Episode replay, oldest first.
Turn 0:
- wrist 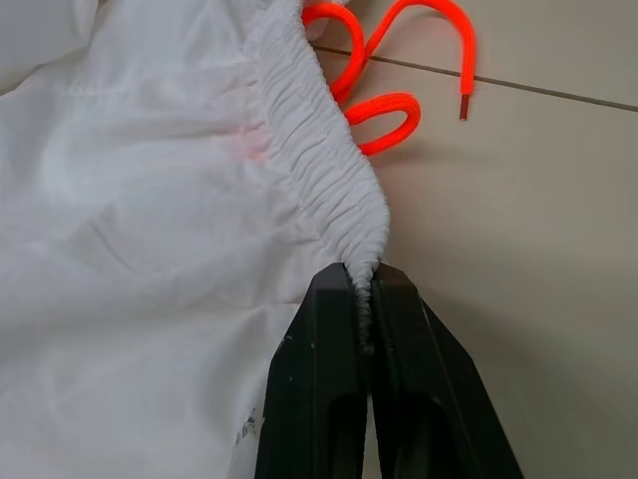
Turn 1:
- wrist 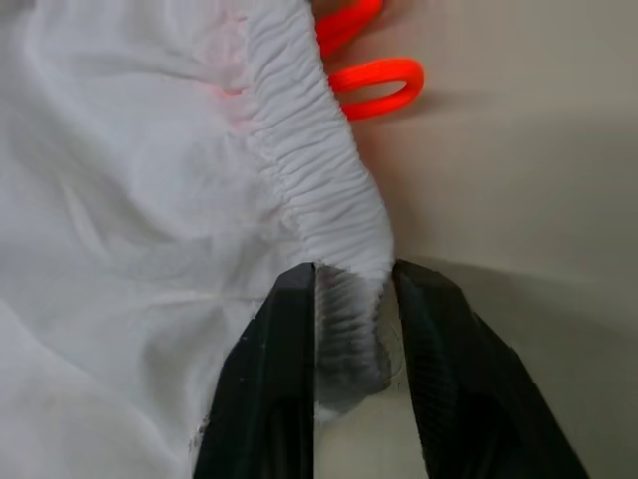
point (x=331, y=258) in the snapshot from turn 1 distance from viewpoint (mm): 88
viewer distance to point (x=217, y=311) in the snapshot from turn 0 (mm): 104
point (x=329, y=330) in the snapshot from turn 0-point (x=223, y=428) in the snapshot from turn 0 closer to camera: point (x=329, y=330) in the snapshot from turn 0
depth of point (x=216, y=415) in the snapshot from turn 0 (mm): 90
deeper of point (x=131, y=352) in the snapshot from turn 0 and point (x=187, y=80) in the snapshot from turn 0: point (x=187, y=80) in the snapshot from turn 0
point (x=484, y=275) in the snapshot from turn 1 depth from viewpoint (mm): 97
